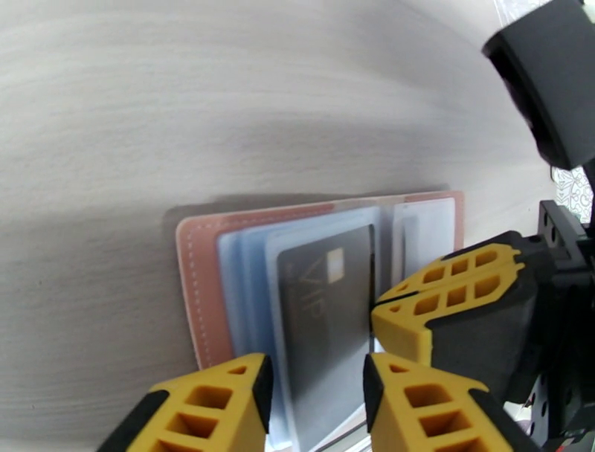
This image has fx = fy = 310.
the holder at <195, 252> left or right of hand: left
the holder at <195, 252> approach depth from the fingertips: 0.015 meters
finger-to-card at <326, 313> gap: 0.025 meters
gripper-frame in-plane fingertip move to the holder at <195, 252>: left by 0.035 meters, then up by 0.036 meters
